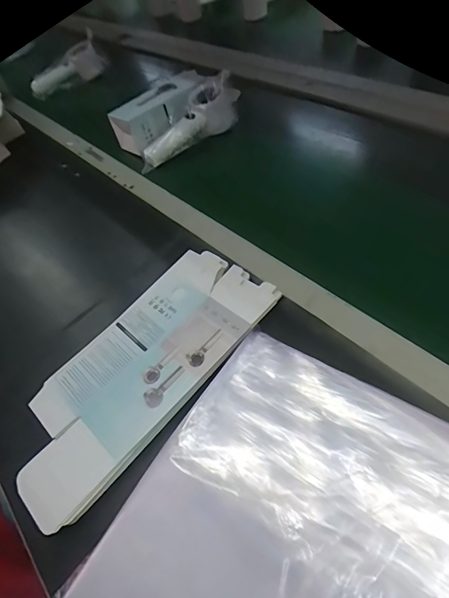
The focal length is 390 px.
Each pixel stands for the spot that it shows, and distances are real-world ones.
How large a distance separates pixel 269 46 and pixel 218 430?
1052 millimetres

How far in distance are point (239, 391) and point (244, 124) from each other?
46.0 centimetres

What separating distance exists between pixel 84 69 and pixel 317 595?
0.977 m

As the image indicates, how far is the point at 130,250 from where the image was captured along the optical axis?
542 mm

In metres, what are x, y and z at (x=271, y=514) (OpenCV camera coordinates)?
(0.029, 0.135, 0.242)

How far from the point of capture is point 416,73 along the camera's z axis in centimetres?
68.1

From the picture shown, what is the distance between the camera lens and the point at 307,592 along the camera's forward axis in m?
0.224

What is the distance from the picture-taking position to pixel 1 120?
599 mm

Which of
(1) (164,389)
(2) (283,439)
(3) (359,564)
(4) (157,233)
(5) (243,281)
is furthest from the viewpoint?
(4) (157,233)

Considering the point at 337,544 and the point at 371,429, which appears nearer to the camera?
the point at 337,544

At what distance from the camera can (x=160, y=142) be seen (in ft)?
1.918

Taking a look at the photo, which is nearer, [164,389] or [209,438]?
[209,438]

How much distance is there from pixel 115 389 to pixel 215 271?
0.154 m

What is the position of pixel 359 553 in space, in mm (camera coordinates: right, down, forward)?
(80, 151, 230)

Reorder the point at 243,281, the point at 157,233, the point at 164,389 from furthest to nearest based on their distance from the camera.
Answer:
the point at 157,233, the point at 243,281, the point at 164,389

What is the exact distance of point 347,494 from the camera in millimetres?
247

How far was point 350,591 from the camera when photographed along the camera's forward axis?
219 mm

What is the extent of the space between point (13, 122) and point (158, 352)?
1.693 feet

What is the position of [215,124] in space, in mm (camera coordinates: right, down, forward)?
(-13, -265, 587)

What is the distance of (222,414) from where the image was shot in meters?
0.308

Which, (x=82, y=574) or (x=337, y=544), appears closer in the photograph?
(x=337, y=544)

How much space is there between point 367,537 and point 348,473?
0.037m

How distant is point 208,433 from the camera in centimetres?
30.0
